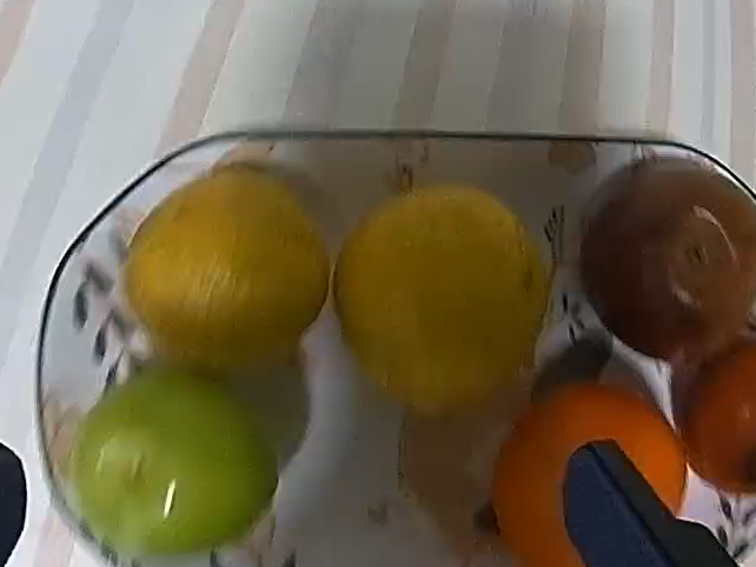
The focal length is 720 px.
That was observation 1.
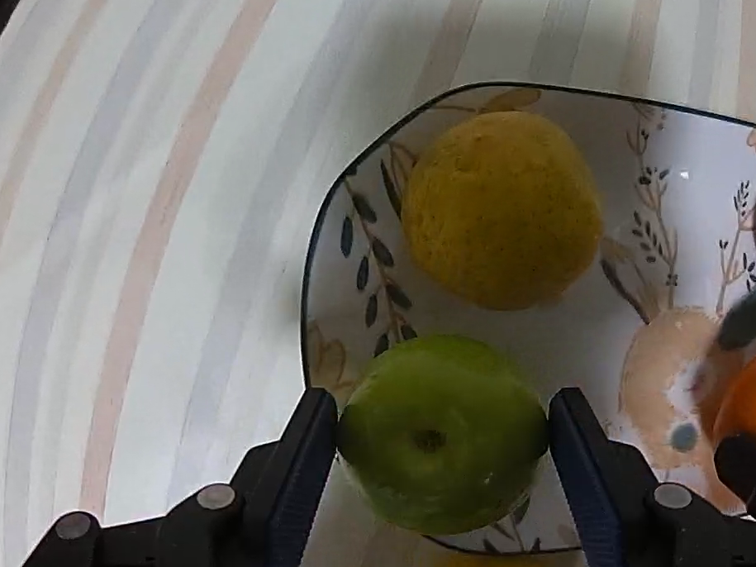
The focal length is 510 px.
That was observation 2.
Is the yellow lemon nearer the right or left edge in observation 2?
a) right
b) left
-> a)
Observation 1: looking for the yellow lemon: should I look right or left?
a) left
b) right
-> a)
